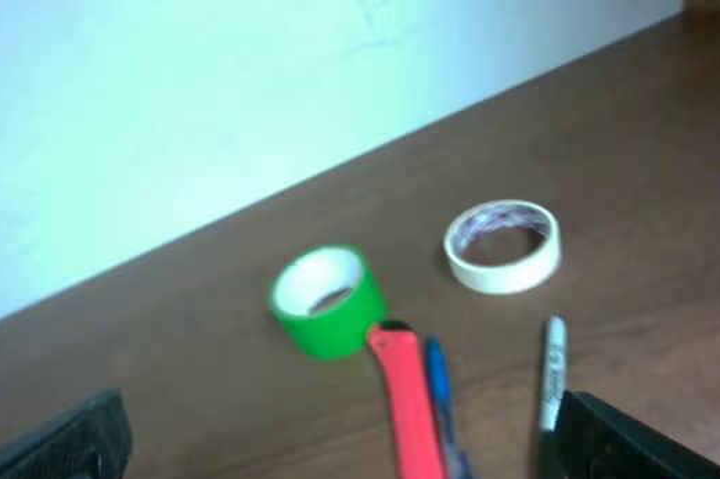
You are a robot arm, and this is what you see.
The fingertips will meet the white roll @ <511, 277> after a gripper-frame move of 13 cm right, 9 cm down and 24 cm forward.
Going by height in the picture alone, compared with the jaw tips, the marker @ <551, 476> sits lower.
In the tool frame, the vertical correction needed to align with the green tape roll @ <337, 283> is 13 cm down.
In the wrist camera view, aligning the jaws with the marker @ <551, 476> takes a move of 11 cm right and 14 cm down.
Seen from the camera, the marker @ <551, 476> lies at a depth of 24 cm.
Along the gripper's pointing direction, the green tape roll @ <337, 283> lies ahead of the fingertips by 30 cm.
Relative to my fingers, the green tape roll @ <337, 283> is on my left.
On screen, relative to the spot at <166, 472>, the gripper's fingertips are higher.
